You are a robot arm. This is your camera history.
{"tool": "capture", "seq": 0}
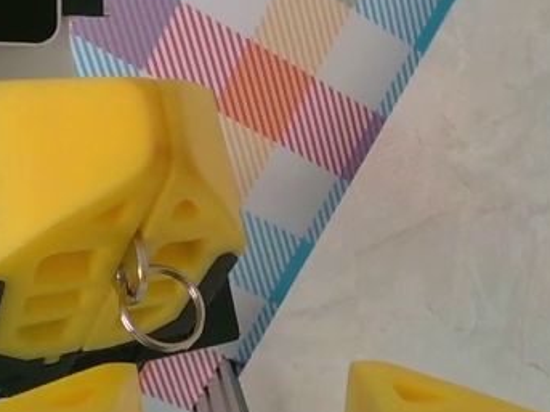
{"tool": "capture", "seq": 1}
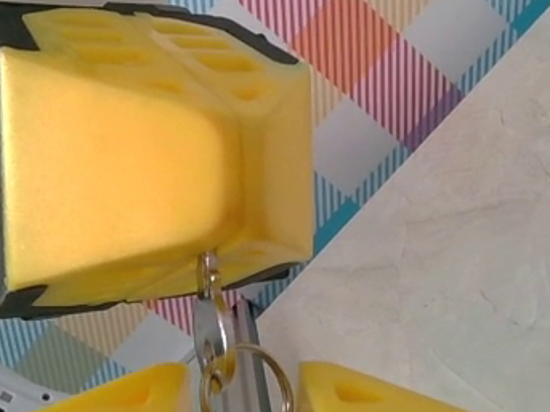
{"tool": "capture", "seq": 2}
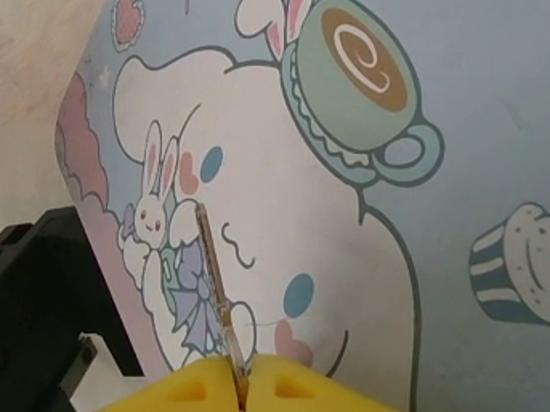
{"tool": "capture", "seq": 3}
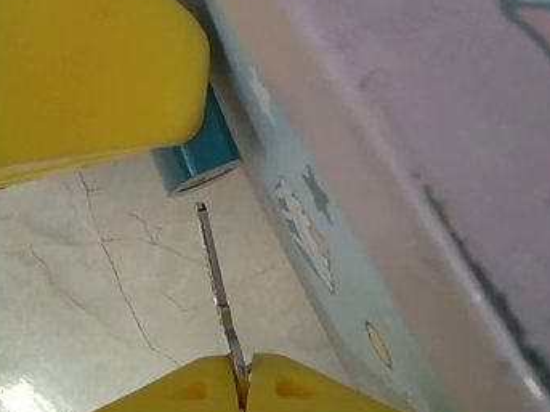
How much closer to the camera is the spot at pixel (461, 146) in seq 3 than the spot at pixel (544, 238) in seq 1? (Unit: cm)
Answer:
39.7 cm
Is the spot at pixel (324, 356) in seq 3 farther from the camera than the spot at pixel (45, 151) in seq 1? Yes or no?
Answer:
yes
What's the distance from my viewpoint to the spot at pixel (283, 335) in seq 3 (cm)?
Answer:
14.8 cm
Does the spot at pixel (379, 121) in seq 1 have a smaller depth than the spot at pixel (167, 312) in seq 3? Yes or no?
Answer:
no
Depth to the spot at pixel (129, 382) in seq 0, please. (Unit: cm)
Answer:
8.7 cm
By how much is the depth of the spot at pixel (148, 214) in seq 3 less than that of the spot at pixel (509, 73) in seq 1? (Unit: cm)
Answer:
45.2 cm
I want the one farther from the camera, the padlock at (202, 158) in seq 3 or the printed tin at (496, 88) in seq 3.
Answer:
the padlock
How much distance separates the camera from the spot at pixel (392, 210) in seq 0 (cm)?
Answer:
59.3 cm
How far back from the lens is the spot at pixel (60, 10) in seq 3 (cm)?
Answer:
6.1 cm
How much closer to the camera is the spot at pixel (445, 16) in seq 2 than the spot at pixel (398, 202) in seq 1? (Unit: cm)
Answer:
54.1 cm
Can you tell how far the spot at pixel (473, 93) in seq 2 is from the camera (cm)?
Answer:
8.4 cm
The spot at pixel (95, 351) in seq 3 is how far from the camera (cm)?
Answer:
15.8 cm
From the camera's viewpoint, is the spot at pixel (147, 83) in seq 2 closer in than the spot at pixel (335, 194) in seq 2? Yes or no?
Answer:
no
